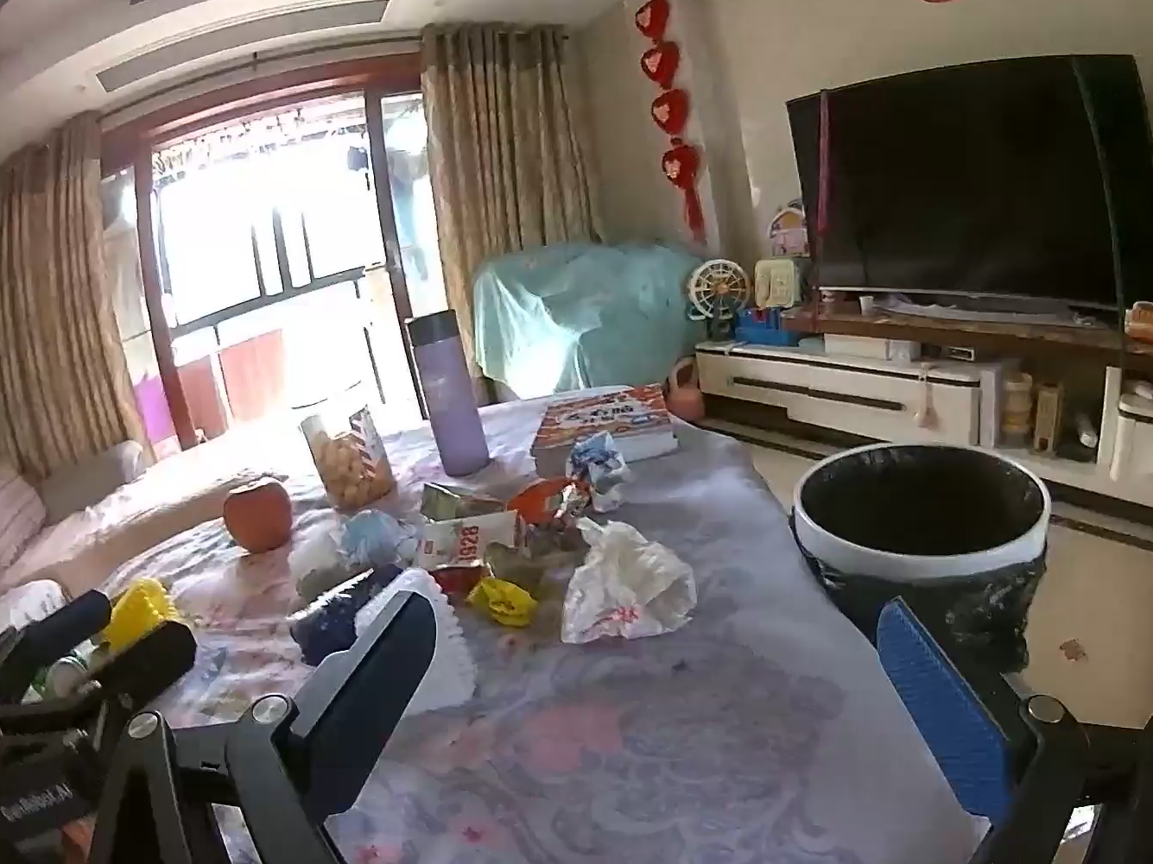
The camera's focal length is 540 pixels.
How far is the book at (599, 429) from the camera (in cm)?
60.6
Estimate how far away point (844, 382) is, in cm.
155.1
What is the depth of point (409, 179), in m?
2.405
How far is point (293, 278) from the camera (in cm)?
268.0
